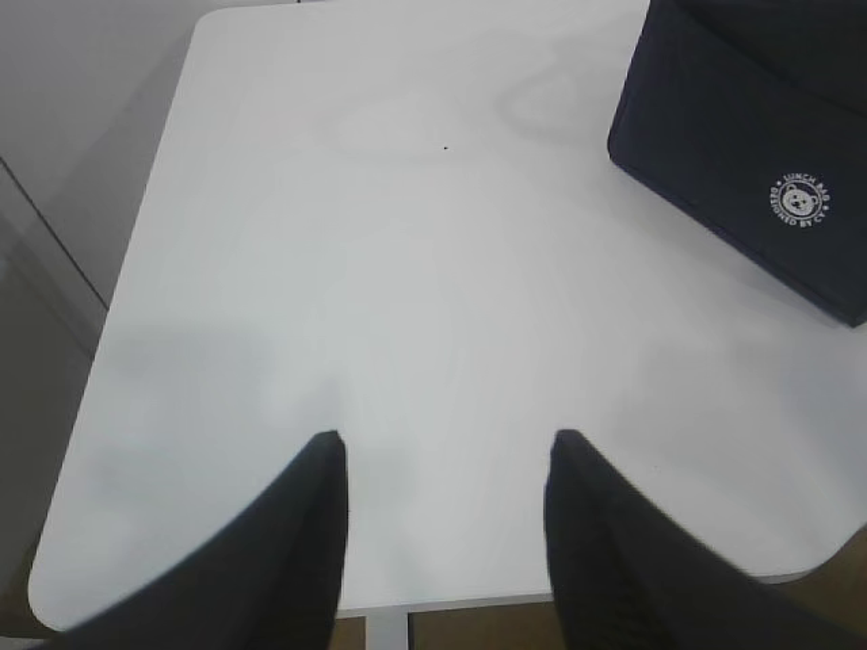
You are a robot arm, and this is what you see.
Straight-line range from the fingertips to the white logo: 315 millimetres.
